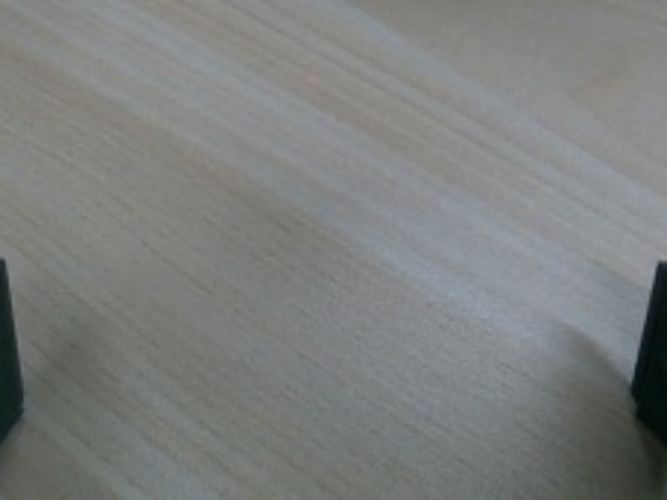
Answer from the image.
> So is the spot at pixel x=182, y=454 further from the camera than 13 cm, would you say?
No.
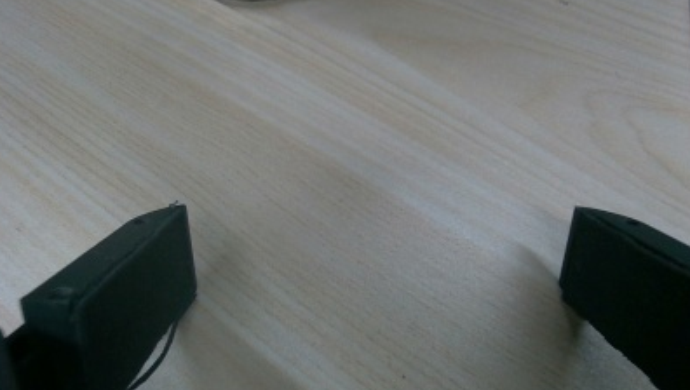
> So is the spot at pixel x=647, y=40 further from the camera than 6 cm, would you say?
Yes.
